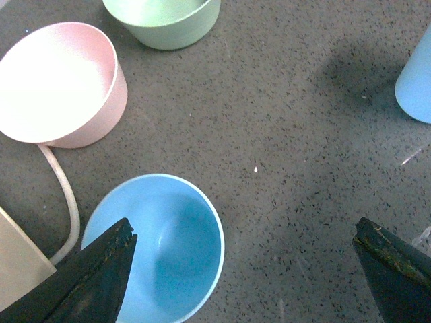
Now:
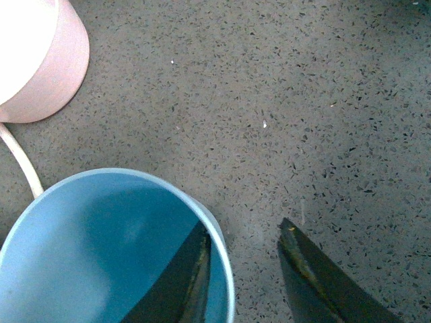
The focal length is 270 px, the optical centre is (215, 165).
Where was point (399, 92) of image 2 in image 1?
[350, 156]
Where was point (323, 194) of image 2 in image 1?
[294, 224]
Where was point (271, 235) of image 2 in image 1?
[254, 252]
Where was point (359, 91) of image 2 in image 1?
[324, 153]
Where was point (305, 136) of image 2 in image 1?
[284, 181]
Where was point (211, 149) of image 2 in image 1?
[215, 184]
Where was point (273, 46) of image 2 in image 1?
[266, 113]
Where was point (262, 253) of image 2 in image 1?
[247, 265]
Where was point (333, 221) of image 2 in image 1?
[300, 245]
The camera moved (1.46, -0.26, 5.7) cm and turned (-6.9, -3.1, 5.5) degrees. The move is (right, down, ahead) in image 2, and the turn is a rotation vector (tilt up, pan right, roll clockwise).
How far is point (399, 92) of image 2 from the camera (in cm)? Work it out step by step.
Same point in image 1: (350, 156)
Lens distortion: small
Corrected for the turn = (350, 156) rotated by (6.9, 3.1, -5.5) degrees = (368, 108)
Parallax in x = 368 - 399 = -31 px
Pixels from centre = 368 - 215 = 153 px
Depth = (focal length * move right - pixels from centre * move ahead) / parallax = (270 * 1.46 - 153 * 5.7) / (-31) = (394.2 - 872.1) / (-31) = -477.9 / (-31) = 15.4 cm
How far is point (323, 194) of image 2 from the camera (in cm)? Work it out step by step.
Same point in image 1: (294, 224)
Lens distortion: small
Corrected for the turn = (294, 224) rotated by (6.9, 3.1, -5.5) degrees = (312, 183)
Parallax in x = 312 - 323 = -11 px
Pixels from centre = 312 - 215 = 97 px
Depth = (focal length * move right - pixels from centre * move ahead) / parallax = (270 * 1.46 - 97 * 5.7) / (-11) = (394.2 - 552.9) / (-11) = -158.7 / (-11) = 14.4 cm
